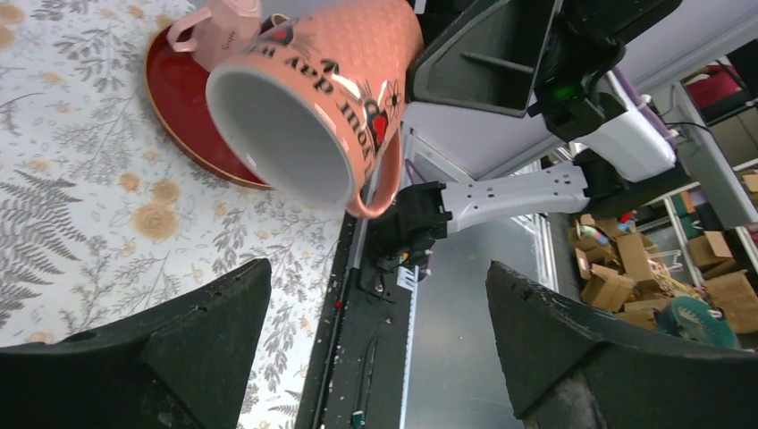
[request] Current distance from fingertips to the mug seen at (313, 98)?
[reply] 2.6 inches
